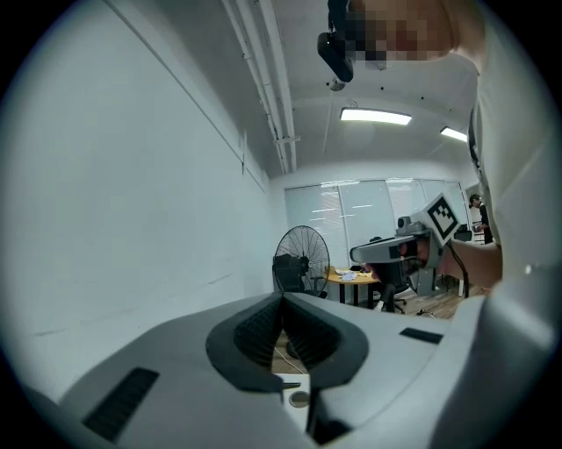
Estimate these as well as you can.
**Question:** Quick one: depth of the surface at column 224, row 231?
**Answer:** 90 cm.

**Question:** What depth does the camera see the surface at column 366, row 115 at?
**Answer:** 134 cm.

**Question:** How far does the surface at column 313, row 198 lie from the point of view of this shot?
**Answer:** 259 cm.

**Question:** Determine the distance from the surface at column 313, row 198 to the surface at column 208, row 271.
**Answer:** 233 cm.

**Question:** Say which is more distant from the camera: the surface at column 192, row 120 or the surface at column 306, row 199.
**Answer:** The surface at column 306, row 199.

